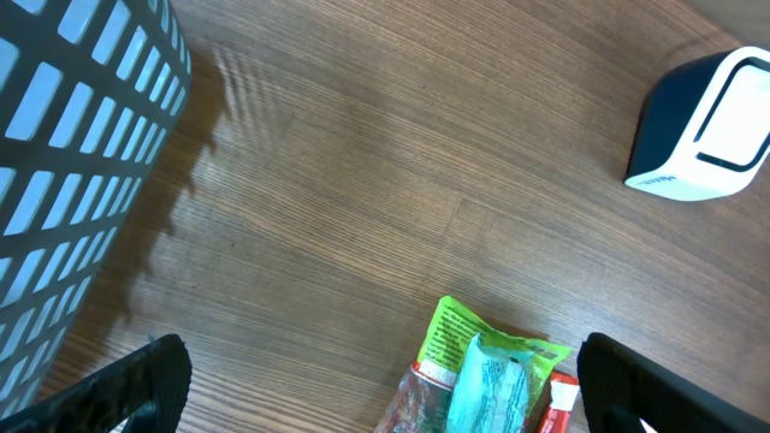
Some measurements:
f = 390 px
> If you packed items into a bag while scanning the picture left to right, would the white barcode scanner go in after the green packet at 455,324?
yes
> Sweeping your eyes right to left across the picture, which one do you see second, the green packet at 455,324 or the white barcode scanner?
the green packet
> If the picture were mirrored top-to-bottom, would the green packet at 455,324 then sit nearer the bottom edge than the white barcode scanner?
no
